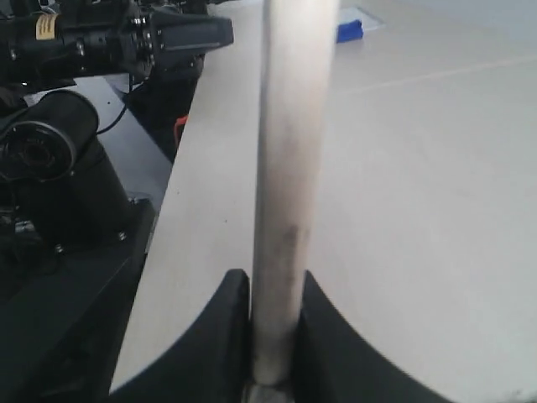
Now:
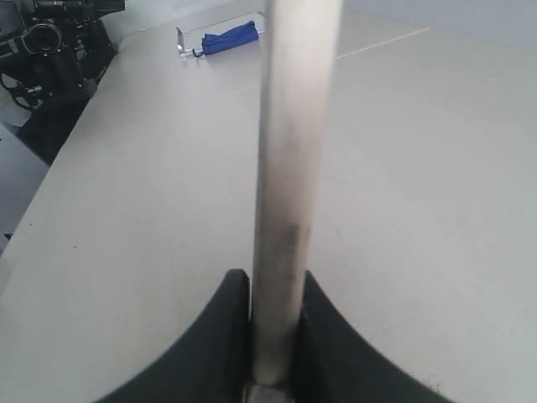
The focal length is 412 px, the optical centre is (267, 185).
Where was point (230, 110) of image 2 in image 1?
[344, 113]
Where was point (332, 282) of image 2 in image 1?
[476, 302]
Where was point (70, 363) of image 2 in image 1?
hidden
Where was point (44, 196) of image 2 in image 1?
[178, 171]
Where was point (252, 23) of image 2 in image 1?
[358, 22]
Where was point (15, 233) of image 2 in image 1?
[161, 202]
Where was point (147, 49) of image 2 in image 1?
[245, 33]
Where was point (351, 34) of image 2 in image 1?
[464, 48]
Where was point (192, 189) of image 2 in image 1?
[320, 188]
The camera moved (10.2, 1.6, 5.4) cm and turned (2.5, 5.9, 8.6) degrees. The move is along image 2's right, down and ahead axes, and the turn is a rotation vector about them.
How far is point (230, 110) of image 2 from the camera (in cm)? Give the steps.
Same point in image 1: (344, 113)
Lens distortion: small
Corrected for the turn = (344, 113) rotated by (-2.5, -5.9, -8.6) degrees = (291, 125)
Parallax in x = 291 - 230 = 61 px
Pixels from centre = 291 - 267 = 24 px
Depth = (focal length * move right - pixels from centre * move ahead) / parallax = (412 * 10.2 - 24 * 5.4) / 61 = (4202.4 - 129.6) / 61 = 4072.8 / 61 = 66.8 cm
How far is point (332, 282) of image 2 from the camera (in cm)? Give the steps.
Same point in image 1: (476, 302)
Lens distortion: small
Corrected for the turn = (476, 302) rotated by (-2.5, -5.9, -8.6) degrees = (443, 287)
Parallax in x = 443 - 332 = 111 px
Pixels from centre = 443 - 267 = 176 px
Depth = (focal length * move right - pixels from centre * move ahead) / parallax = (412 * 10.2 - 176 * 5.4) / 111 = (4202.4 - 950.4) / 111 = 3252 / 111 = 29.3 cm
